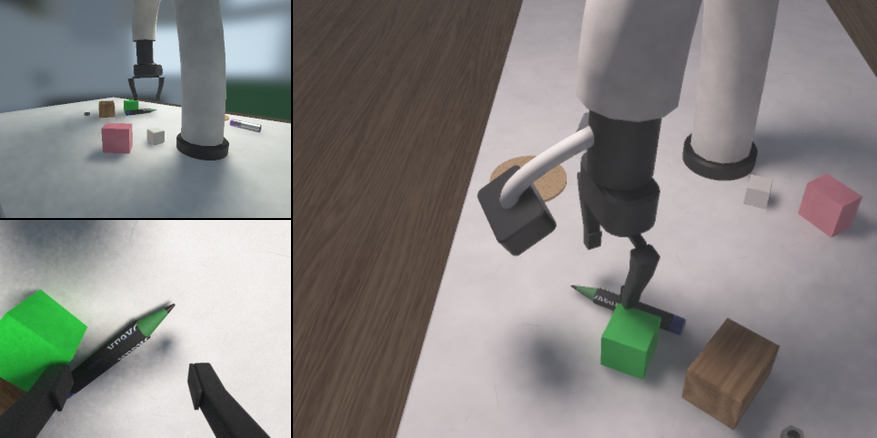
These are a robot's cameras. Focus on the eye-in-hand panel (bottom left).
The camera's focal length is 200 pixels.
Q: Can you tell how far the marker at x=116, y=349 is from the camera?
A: 137 millimeters.
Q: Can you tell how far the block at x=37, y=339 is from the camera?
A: 104 millimeters.
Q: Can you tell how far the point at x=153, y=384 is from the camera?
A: 175 millimeters.
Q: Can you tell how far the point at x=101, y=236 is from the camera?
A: 118 millimeters.
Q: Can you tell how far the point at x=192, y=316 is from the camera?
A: 145 millimeters.
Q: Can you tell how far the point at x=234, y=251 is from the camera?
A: 125 millimeters.
